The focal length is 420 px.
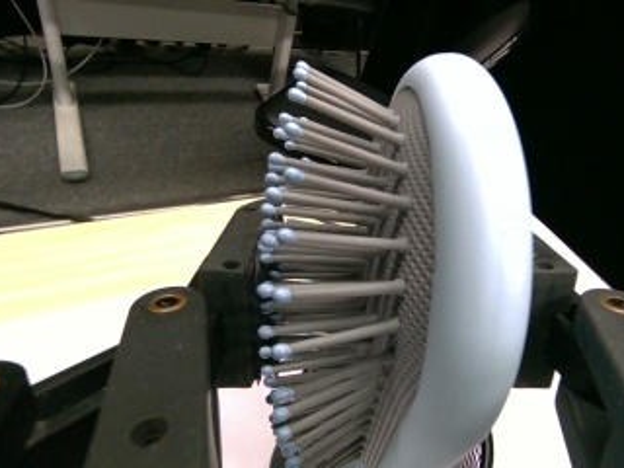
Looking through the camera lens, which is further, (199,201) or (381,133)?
(199,201)

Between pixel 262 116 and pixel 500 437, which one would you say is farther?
pixel 262 116

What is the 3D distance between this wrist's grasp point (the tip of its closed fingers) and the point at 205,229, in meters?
0.31

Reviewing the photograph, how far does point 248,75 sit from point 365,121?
6.443ft

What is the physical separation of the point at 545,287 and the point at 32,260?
362 mm

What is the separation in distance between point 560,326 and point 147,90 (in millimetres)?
1791

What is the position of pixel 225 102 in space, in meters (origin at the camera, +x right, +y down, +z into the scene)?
(-0.341, -0.523, 1.711)

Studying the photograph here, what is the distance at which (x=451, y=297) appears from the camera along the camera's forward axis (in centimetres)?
6.5

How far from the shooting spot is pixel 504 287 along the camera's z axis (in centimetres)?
6.1

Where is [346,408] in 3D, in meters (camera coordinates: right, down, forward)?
(0.007, 0.035, 0.085)

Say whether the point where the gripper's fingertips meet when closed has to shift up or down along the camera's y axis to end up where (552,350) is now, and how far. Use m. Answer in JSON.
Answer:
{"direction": "down", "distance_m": 0.021}

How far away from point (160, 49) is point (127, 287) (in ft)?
6.03

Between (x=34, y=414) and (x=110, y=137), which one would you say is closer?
(x=34, y=414)

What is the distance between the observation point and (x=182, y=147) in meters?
1.46

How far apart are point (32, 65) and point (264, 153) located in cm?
88.9

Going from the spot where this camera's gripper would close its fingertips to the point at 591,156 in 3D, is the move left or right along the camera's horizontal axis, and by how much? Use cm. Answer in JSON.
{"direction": "right", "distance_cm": 50.4}

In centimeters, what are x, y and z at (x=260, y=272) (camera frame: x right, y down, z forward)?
(-1.0, 0.8, 8.8)

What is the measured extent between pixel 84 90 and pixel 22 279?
4.824 feet

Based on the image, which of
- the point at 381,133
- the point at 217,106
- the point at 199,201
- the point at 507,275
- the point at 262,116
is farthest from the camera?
the point at 217,106

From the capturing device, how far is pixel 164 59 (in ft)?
6.01

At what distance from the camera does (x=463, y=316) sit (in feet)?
0.21

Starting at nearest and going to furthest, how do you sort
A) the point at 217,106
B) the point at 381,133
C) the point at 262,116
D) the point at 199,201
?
the point at 381,133 < the point at 262,116 < the point at 199,201 < the point at 217,106

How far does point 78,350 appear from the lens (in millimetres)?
275

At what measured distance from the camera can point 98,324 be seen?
0.29 metres

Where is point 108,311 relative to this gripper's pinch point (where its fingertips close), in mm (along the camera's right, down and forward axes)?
(-156, 50, 187)

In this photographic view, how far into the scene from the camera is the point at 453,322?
64mm

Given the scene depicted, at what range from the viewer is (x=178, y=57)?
73.51 inches
